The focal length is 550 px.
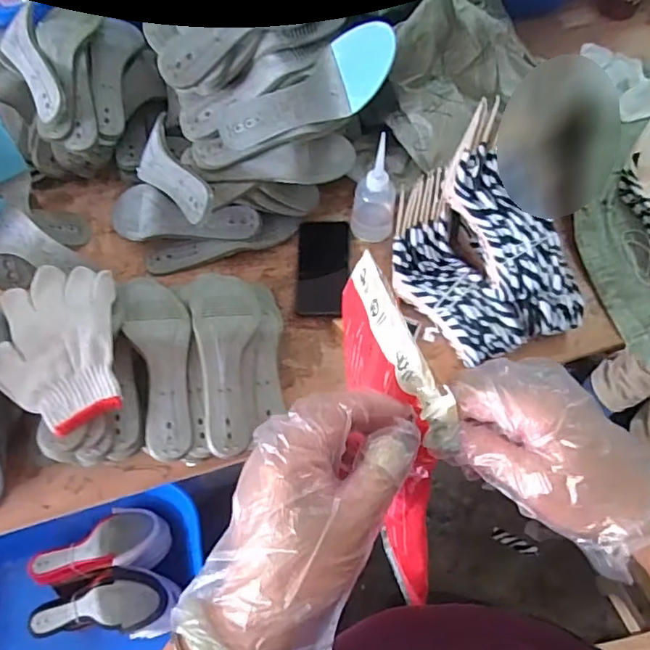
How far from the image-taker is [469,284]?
0.74 metres

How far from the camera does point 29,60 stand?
758mm

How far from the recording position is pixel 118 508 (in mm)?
1214

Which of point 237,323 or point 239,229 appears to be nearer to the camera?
point 237,323

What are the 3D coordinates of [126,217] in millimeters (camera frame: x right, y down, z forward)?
(-291, -158, 801)

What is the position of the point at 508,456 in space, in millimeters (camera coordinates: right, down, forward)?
(95, 68, 282)

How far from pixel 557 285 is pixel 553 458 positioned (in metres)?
0.48

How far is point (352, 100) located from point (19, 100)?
0.51m

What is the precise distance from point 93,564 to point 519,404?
1158 mm

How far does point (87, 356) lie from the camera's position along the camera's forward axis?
61.6 centimetres

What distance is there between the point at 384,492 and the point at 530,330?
51.3 centimetres

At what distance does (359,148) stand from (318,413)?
0.64 metres

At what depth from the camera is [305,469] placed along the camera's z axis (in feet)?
0.88

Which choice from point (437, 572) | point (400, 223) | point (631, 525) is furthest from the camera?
point (437, 572)

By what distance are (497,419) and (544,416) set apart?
0.080 ft

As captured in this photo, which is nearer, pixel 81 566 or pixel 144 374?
pixel 144 374

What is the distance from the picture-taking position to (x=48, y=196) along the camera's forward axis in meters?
0.87

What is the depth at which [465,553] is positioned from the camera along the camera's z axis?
128.2 cm

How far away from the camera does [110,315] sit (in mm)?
639

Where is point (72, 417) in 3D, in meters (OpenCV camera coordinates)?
(-0.278, 0.102, 0.601)

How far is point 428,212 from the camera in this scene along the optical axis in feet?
2.45

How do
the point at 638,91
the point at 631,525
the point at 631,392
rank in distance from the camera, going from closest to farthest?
the point at 631,525 → the point at 638,91 → the point at 631,392

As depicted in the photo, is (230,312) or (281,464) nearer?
(281,464)
